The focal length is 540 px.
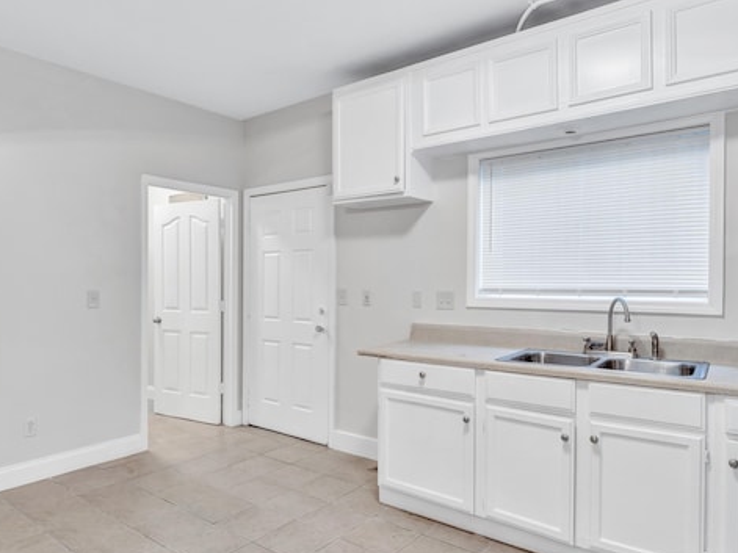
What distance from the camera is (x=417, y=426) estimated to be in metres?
2.88

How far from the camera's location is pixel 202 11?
2.83 m

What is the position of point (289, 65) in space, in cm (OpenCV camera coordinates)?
(-53, -138, 354)

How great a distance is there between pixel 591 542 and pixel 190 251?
3.68 metres

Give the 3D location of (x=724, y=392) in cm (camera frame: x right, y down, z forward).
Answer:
(132, 44, 211)

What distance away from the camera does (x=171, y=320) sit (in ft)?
15.6

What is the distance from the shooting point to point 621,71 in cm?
259

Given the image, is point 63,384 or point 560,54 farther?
point 63,384

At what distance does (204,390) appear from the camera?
15.0 feet

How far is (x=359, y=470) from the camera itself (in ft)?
11.7

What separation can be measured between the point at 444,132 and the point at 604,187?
0.91 meters

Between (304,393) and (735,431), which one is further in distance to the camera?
(304,393)

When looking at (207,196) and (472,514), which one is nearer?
(472,514)

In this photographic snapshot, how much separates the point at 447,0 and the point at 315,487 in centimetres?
284

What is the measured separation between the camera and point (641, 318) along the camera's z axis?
283 cm

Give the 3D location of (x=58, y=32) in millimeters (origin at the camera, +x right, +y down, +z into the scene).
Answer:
(-1771, -1393, 2981)

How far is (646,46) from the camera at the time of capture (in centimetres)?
253

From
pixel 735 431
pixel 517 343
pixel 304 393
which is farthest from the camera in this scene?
pixel 304 393

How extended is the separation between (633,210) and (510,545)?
1812mm

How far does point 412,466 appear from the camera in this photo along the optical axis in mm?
2894

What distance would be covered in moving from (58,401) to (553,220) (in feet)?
10.8

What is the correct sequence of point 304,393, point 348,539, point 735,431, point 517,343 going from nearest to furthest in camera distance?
point 735,431, point 348,539, point 517,343, point 304,393

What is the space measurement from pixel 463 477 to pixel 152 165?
3.02 meters
